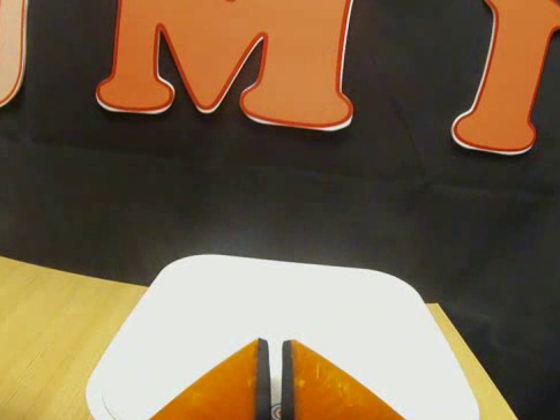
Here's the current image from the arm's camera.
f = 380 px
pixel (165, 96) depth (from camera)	473 mm
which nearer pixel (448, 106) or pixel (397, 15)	Pixel (397, 15)
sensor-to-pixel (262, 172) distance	537 mm
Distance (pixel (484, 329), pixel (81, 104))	902 mm
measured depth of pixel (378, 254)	615 mm
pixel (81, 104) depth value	482 mm
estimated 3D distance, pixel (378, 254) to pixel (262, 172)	257 mm
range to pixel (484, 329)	671 mm
